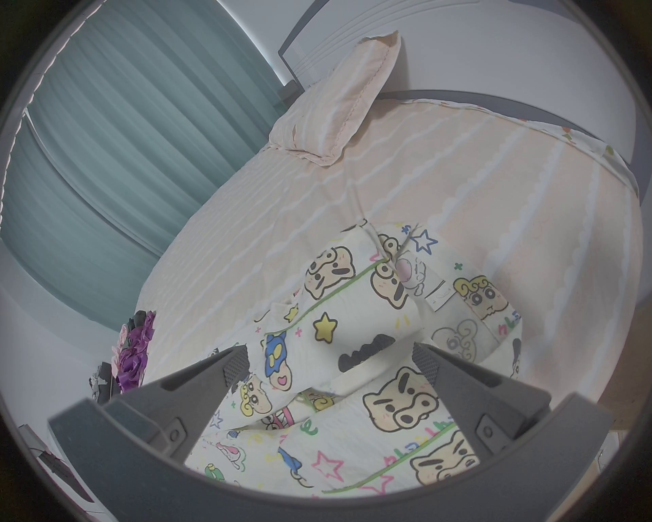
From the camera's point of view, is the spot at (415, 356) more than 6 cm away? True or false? true
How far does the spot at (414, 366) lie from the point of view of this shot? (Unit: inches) I'd say 4.1 in.
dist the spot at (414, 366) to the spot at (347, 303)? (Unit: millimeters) About 67 mm.
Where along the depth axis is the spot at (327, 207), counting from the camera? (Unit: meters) That's 0.276 m.
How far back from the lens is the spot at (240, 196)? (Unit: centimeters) The depth is 57.1 cm.
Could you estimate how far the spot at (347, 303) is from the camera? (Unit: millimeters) Approximately 132 mm.
